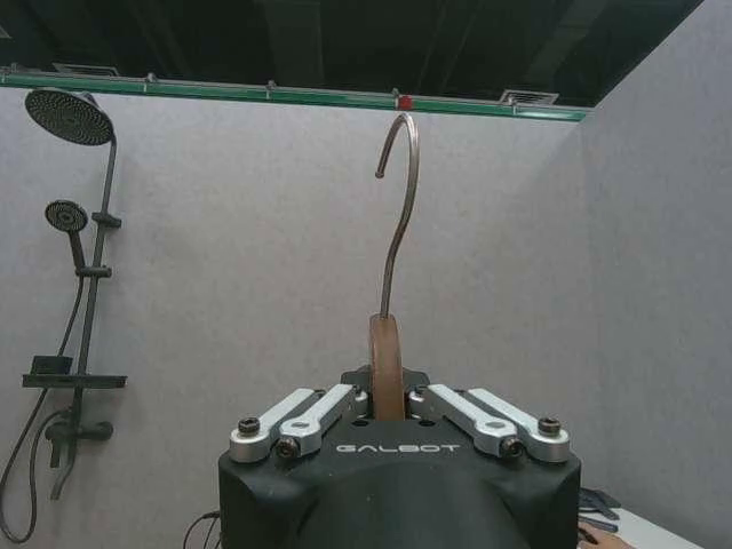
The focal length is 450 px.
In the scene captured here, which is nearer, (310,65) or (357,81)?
(310,65)

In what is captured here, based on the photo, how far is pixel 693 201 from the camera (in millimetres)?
1227

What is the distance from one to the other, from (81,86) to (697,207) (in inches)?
131.29

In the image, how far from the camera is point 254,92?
342.5cm

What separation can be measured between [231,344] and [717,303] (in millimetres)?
1431

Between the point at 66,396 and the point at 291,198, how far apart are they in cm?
100.5

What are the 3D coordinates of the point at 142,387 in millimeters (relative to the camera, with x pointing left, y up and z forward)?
(732, -368, 1488)

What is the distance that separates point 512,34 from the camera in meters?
3.65

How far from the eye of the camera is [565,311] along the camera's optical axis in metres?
1.65

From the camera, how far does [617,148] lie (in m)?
1.57

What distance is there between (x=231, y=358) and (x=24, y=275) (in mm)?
773

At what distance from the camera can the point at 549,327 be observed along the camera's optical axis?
1636mm

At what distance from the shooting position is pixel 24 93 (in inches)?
63.50

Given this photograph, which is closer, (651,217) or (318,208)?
(651,217)

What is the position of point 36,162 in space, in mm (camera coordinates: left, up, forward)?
(1181, 416, 1608)

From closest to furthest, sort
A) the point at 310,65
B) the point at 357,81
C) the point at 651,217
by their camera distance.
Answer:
1. the point at 651,217
2. the point at 310,65
3. the point at 357,81

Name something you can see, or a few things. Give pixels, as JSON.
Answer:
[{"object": "metal hook", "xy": [408, 204]}, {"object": "wooden hanger", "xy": [386, 366]}]

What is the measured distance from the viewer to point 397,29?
370.8cm
